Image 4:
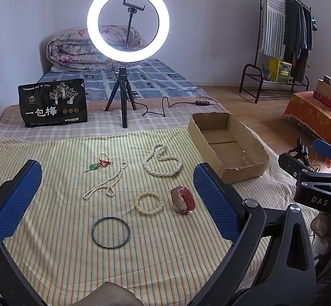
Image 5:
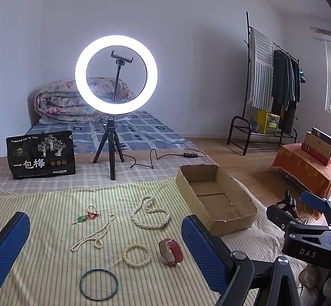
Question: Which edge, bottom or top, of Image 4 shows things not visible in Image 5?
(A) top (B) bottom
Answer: (B)

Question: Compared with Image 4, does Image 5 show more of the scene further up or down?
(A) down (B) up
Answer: (B)

